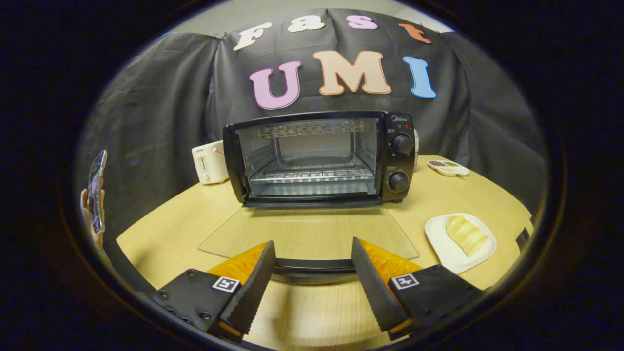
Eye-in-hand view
<question>I want to know how far the white plate at (438, 241) is from the camera. (Unit: inches) Answer in a sentence.</question>
<answer>The white plate at (438, 241) is at a depth of 7.1 inches.</answer>
<question>I want to know how far the small divided dish at (448, 167) is from the camera. (Unit: inches) Answer in a sentence.</question>
<answer>The small divided dish at (448, 167) is at a depth of 17.5 inches.</answer>
<question>I want to know how far the white pop-up toaster at (209, 163) is from the camera. (Unit: inches) Answer in a sentence.</question>
<answer>The white pop-up toaster at (209, 163) is at a depth of 18.7 inches.</answer>
<question>I want to know how far the black toaster oven at (320, 155) is from the camera. (Unit: inches) Answer in a sentence.</question>
<answer>The black toaster oven at (320, 155) is at a depth of 19.6 inches.</answer>
<question>I want to know how far the spot at pixel (286, 107) is from the camera. (Unit: inches) Answer in a sentence.</question>
<answer>The spot at pixel (286, 107) is at a depth of 28.6 inches.</answer>
